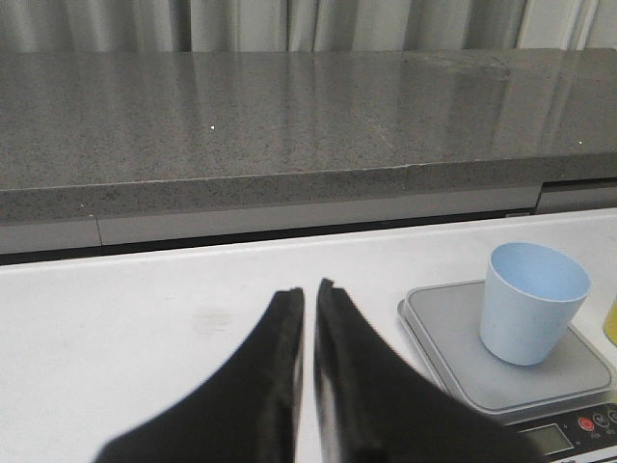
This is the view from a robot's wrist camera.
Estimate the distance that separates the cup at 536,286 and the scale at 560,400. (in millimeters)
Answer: 89 mm
